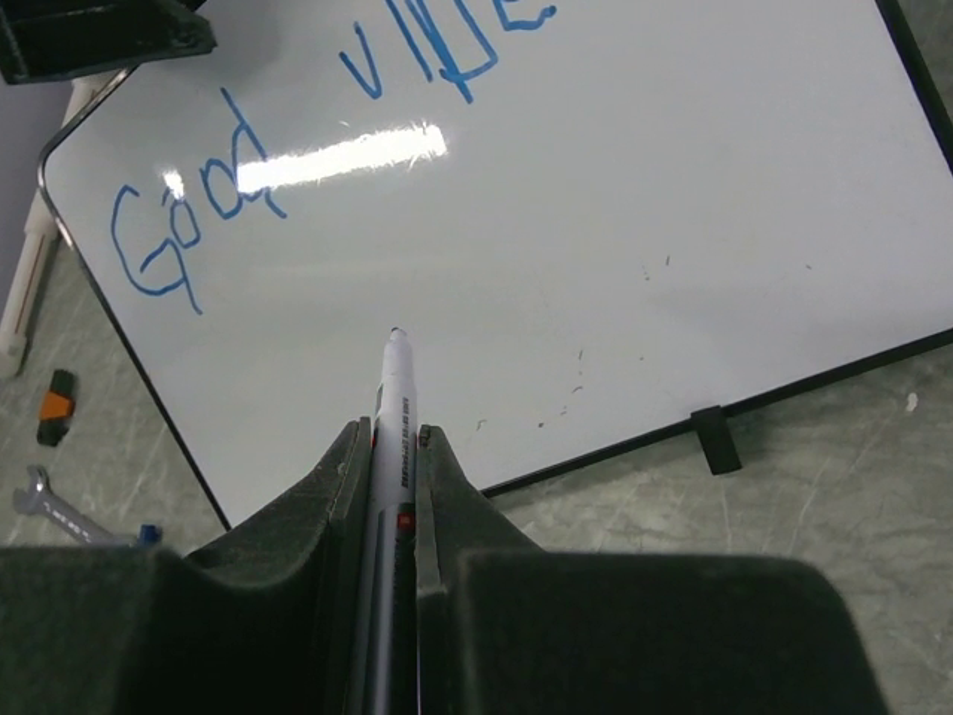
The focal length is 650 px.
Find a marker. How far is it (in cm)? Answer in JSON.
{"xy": [381, 674], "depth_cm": 8.3}
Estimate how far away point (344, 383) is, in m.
0.36
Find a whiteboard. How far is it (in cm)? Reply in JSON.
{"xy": [627, 192], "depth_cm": 27.7}
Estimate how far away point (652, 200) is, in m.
0.27
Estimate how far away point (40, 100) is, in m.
0.79
